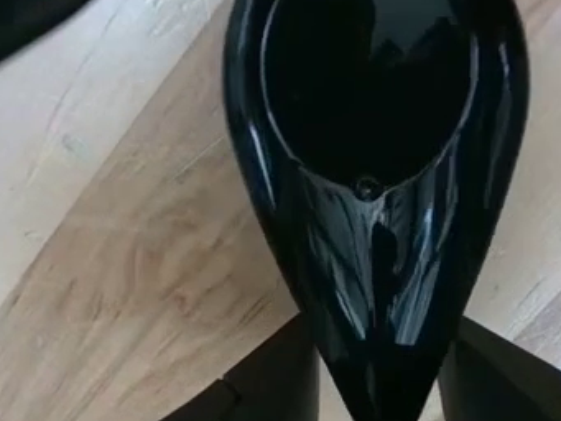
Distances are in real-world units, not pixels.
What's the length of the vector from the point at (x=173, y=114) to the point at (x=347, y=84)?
1.4 inches
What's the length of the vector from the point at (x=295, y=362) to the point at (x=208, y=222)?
1.4 inches
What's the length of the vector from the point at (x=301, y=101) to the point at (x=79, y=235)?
2.1 inches
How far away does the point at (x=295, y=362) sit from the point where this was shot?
3.1 inches
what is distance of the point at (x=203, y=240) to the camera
4.2 inches
